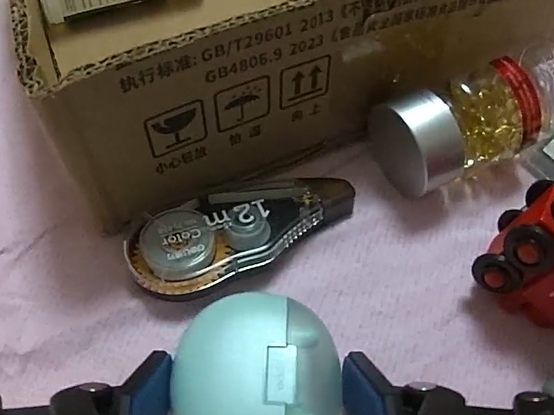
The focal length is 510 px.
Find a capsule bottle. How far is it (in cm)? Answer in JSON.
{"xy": [478, 117], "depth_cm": 17.4}
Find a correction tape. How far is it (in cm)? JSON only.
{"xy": [224, 234], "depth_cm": 17.6}
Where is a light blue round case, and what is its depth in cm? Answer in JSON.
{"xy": [245, 399], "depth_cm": 12.7}
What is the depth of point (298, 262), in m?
0.18
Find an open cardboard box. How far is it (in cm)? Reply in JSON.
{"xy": [333, 55], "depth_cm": 16.6}
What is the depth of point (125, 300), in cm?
17.5
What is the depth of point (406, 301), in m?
0.17
